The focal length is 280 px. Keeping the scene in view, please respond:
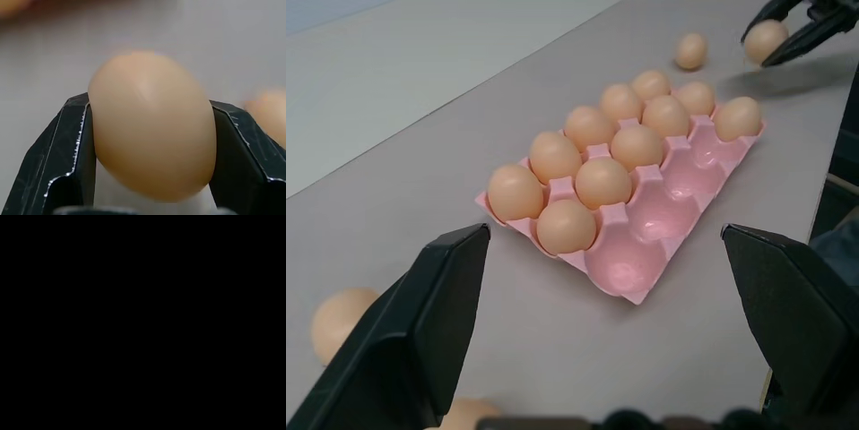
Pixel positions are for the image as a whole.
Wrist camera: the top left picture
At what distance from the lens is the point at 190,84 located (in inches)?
3.28

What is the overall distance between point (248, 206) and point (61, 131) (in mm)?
47

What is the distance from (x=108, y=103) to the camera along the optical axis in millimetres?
77

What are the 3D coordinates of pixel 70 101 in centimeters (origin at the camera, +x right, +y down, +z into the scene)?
(-2.1, -0.2, 8.0)

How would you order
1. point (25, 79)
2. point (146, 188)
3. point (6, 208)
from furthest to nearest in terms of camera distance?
point (25, 79) > point (146, 188) > point (6, 208)

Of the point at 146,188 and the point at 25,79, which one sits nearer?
the point at 146,188

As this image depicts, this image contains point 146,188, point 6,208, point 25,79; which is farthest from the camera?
point 25,79

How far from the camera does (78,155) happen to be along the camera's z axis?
62mm

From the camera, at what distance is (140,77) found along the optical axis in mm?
77

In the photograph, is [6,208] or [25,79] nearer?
[6,208]

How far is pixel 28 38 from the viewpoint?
14.1 centimetres

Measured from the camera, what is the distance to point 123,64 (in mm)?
81

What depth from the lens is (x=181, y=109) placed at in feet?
0.248

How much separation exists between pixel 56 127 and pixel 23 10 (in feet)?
0.347

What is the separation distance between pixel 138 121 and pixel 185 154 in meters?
0.015

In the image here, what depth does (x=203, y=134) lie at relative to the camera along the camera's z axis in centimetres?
7.7

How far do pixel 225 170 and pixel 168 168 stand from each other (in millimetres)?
15

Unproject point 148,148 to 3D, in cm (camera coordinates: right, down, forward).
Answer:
(0.1, 1.0, 7.3)

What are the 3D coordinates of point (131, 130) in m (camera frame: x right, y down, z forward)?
(-0.003, 0.006, 0.074)

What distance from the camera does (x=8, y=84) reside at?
130 millimetres

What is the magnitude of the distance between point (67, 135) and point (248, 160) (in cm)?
4.3

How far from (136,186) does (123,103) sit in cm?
2.3
